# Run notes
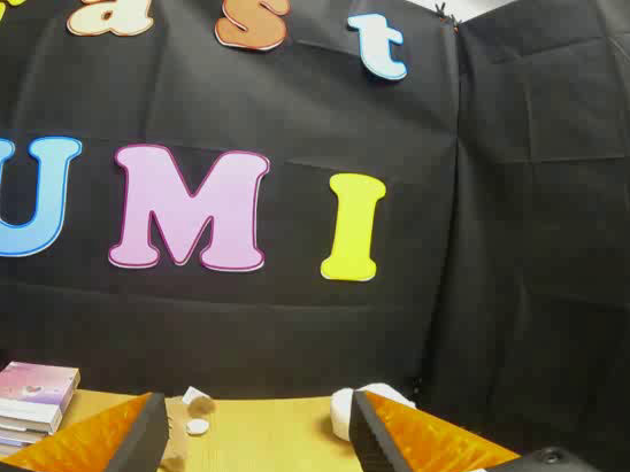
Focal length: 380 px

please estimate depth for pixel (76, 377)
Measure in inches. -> Around 22.8 in
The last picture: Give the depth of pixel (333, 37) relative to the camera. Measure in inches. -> Around 35.4 in
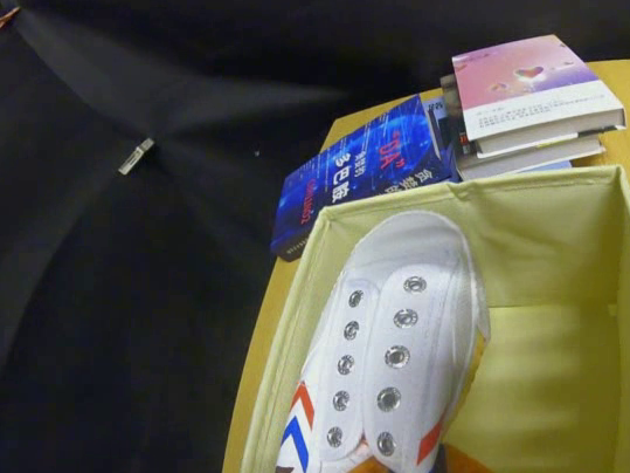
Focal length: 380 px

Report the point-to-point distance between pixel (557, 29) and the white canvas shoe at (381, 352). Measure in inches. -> Around 26.3 in
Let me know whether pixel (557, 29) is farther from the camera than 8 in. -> Yes
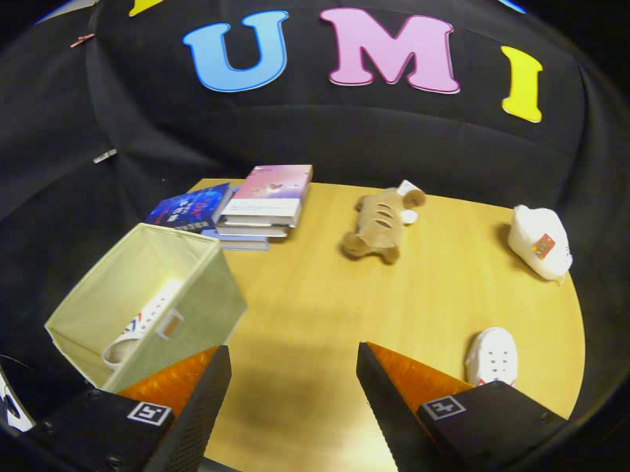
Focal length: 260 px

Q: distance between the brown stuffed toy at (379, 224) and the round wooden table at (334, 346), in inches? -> Around 10.9 in
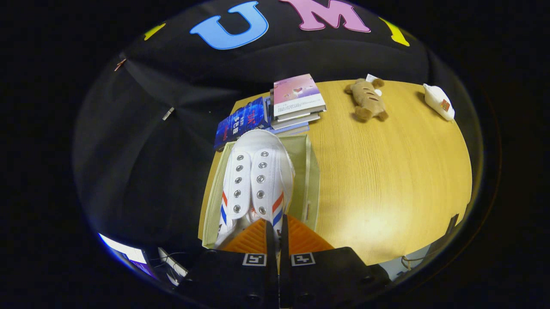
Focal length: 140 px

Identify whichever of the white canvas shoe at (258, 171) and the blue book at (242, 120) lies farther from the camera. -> The blue book
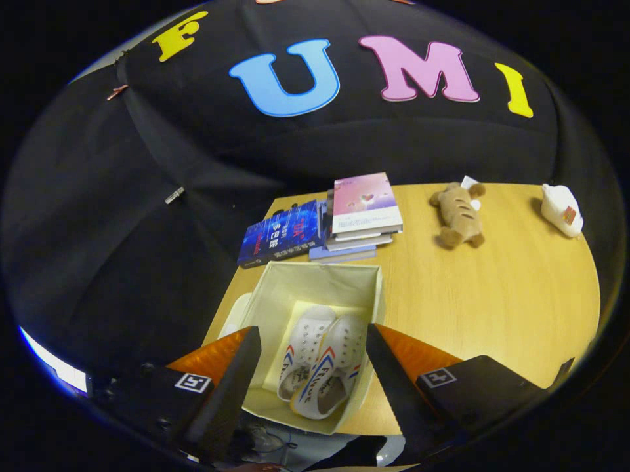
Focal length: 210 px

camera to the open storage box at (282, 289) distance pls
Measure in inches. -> Around 16.3 in
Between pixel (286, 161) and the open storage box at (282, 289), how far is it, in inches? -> Around 21.4 in
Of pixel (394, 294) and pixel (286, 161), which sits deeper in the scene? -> Pixel (286, 161)
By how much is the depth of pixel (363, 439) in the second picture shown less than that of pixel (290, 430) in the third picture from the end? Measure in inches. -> 5.0 in
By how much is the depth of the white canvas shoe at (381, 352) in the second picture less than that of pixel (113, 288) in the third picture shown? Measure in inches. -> 8.3 in
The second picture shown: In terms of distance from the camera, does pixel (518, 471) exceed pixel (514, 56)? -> No
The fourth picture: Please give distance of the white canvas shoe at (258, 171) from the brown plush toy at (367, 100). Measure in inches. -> Around 17.2 in
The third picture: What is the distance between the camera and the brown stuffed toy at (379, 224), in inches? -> Around 19.8 in
